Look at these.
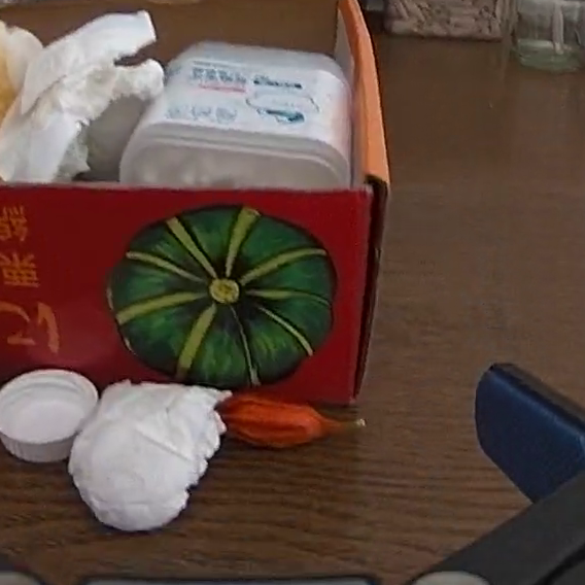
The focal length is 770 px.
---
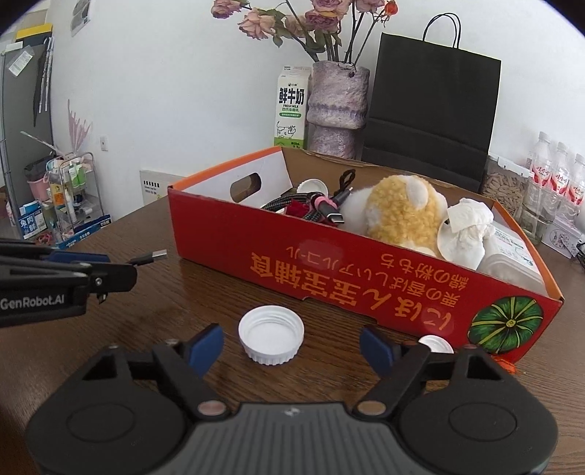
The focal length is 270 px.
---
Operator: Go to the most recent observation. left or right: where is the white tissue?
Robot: right
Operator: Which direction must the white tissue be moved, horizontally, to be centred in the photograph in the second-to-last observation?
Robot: right
